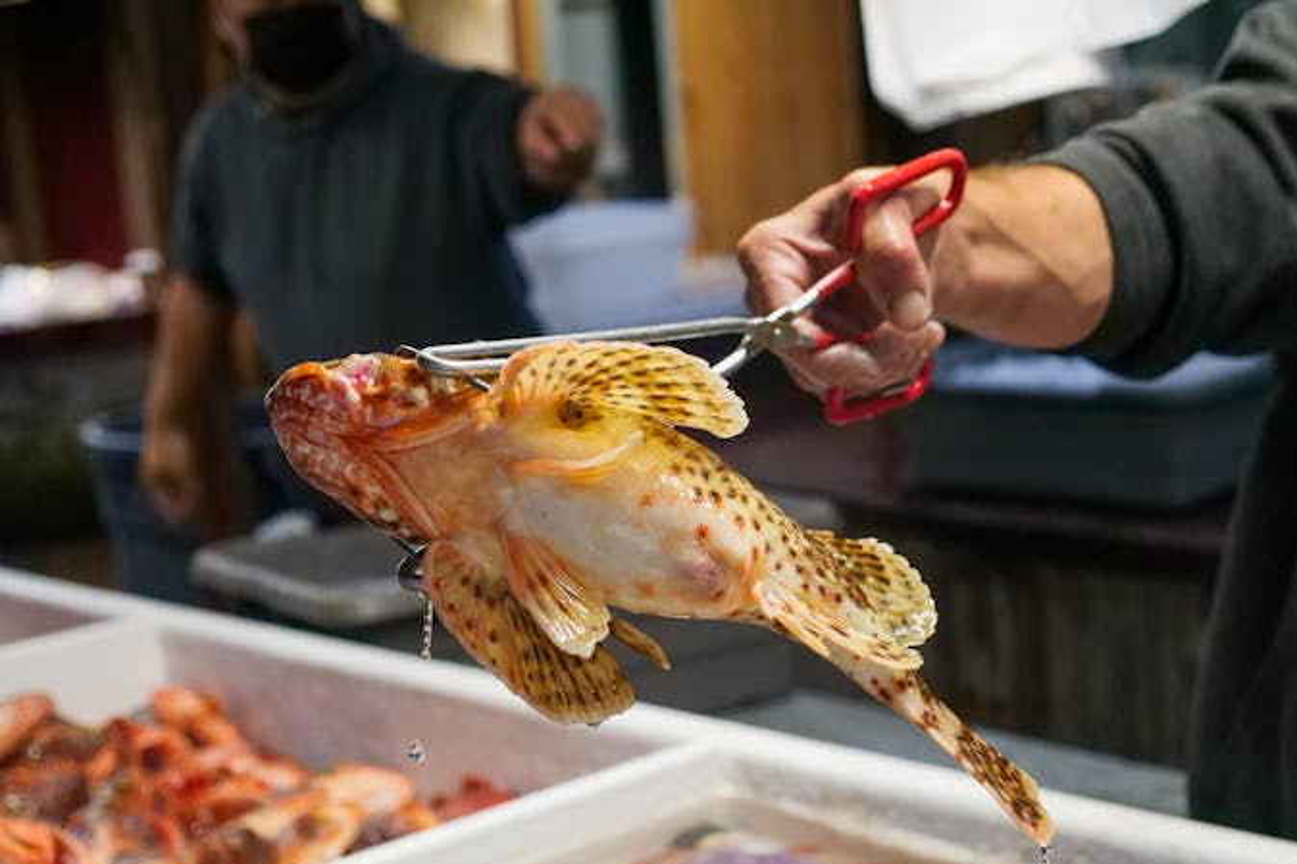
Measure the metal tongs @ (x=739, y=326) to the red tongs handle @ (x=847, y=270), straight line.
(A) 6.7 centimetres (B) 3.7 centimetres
(A) 6.7 centimetres
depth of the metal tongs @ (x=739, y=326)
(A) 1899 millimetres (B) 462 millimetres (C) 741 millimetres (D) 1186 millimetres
(D) 1186 millimetres
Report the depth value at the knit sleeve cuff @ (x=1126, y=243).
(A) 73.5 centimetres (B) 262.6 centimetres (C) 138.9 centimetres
(C) 138.9 centimetres
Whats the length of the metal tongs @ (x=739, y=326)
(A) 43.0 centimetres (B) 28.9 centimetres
(B) 28.9 centimetres
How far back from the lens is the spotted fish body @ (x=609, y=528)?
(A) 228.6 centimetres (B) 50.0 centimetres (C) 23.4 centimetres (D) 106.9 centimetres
(D) 106.9 centimetres
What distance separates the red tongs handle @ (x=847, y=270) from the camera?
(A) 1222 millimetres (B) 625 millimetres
(A) 1222 millimetres
